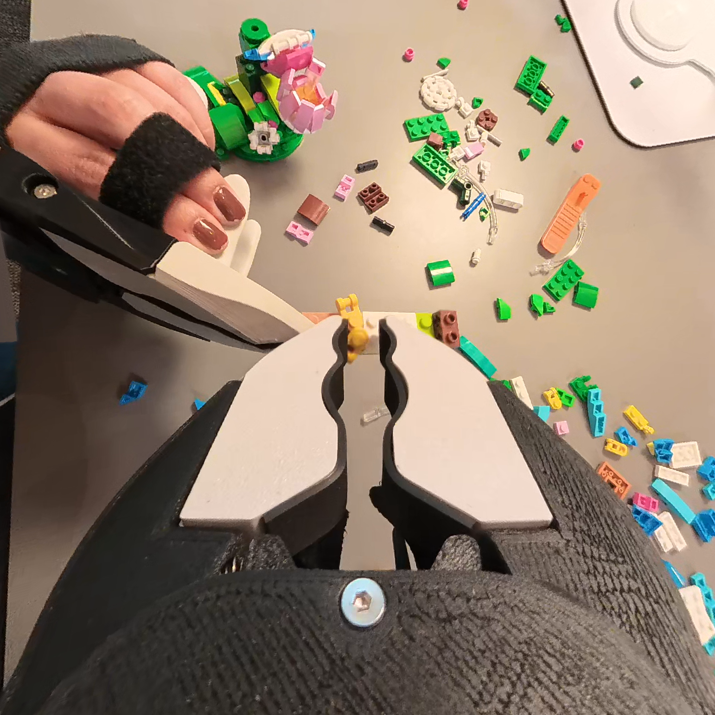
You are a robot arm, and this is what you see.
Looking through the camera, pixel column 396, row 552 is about 9.2 in away.
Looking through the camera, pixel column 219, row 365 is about 9.2 in away.
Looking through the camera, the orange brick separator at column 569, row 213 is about 11.0 in away.
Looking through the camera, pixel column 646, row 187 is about 11.8 in away.
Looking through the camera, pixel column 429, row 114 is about 11.0 in away.
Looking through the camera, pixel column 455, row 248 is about 10.5 in away.
